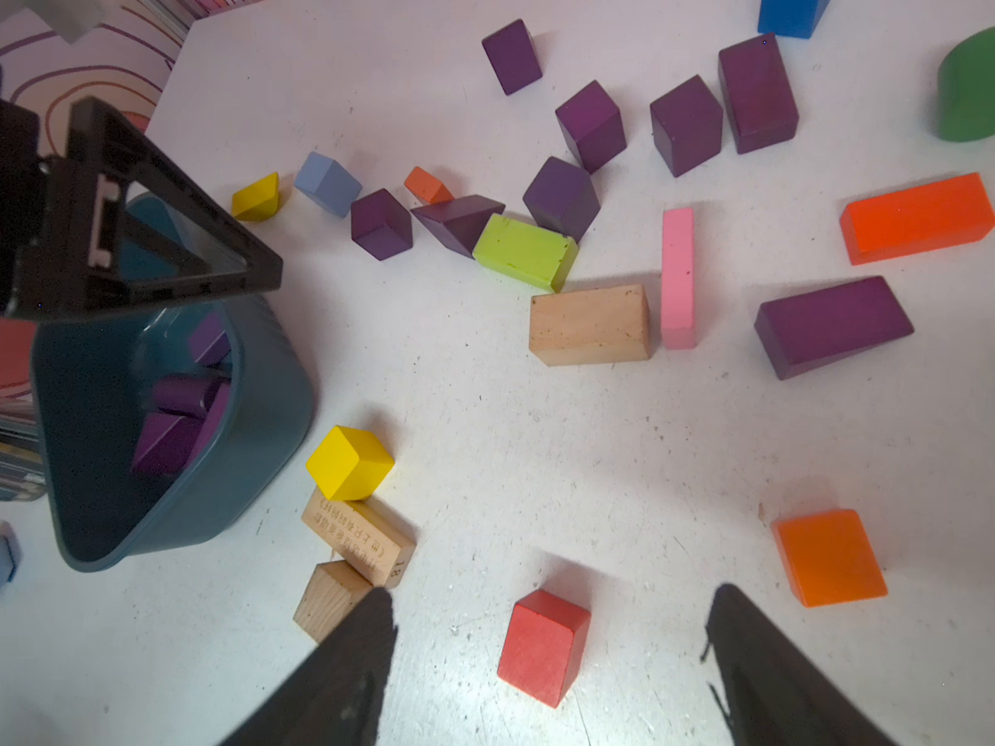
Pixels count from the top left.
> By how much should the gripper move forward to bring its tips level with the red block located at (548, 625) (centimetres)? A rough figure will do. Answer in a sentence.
In the pointing direction, the distance still to close between the jaws and the red block located at (548, 625) is 6 cm.
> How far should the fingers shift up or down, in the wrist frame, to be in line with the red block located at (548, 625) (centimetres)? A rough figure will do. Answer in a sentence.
In the gripper frame, the vertical correction needed to align with the red block located at (548, 625) is 9 cm down.
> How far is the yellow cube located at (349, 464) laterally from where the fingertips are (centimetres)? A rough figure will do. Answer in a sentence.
The arm's lateral step to align the jaws with the yellow cube located at (349, 464) is 12 cm to the left.
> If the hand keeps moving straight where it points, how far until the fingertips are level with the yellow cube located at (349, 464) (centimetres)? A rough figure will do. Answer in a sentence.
The forward distance from the fingertips along the approach axis to the yellow cube located at (349, 464) is 13 cm.
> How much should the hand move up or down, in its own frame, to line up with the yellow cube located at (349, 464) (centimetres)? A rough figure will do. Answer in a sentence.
The gripper's vertical error to the yellow cube located at (349, 464), expressed in its own frame, is 7 cm down.
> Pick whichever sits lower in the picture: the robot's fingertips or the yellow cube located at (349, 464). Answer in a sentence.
The robot's fingertips are lower in the picture.
